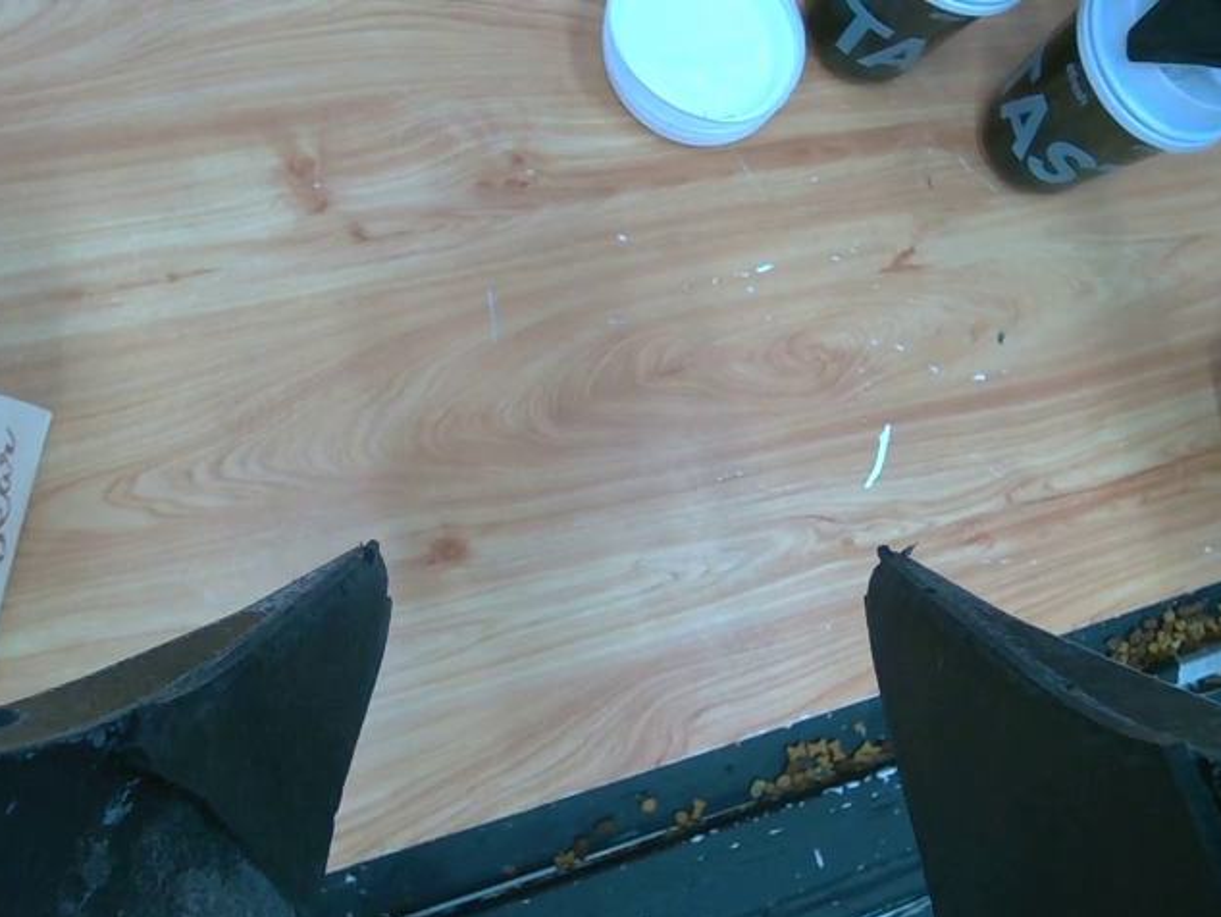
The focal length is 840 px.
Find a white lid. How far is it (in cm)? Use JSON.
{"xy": [701, 56], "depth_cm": 37.5}
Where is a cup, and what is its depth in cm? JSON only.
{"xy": [1092, 110], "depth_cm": 35.3}
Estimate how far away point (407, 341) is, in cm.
35.9
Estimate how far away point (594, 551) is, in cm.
37.0
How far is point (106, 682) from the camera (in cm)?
8.7
